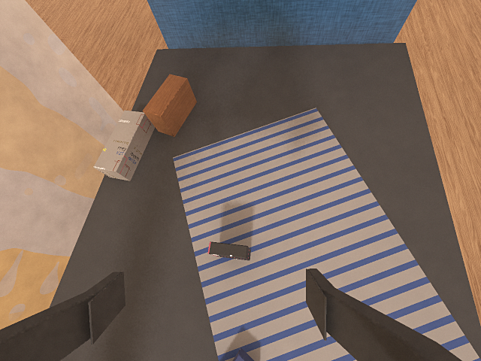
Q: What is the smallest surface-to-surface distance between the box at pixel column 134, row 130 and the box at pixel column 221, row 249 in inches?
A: 7.8
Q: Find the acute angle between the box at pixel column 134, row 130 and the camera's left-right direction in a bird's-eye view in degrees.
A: 77
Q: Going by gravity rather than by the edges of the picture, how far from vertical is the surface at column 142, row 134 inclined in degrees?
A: 0
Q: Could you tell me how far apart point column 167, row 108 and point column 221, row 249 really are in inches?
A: 9.7
